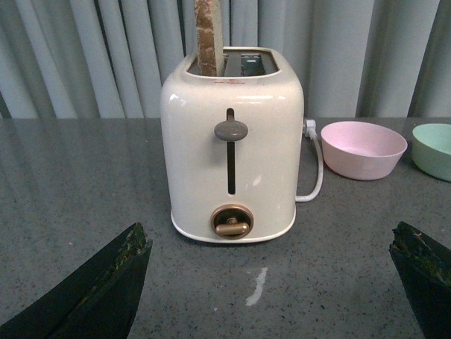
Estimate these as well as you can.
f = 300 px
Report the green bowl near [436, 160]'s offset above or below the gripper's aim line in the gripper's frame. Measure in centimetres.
12.7cm down
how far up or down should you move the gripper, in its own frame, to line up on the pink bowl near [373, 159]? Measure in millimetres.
116mm down
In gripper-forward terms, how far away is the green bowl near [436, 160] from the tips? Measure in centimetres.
27.3cm
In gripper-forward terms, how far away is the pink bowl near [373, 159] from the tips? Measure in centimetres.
25.5cm
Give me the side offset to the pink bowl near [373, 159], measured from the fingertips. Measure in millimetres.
166mm to the right
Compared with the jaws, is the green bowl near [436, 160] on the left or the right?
right
